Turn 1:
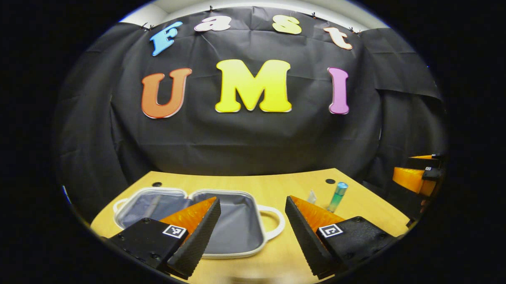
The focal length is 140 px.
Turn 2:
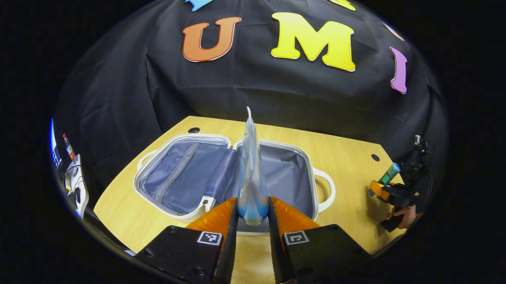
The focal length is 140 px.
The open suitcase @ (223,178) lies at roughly 248 mm from the camera.
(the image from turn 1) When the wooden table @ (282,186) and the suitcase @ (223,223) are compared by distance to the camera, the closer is the suitcase.
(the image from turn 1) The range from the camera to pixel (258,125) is 602 mm.
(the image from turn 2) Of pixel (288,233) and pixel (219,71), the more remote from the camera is pixel (219,71).
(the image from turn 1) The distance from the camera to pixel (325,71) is 545 mm.
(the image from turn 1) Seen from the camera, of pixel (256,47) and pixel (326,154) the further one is pixel (326,154).
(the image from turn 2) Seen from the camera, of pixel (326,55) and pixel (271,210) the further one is pixel (326,55).
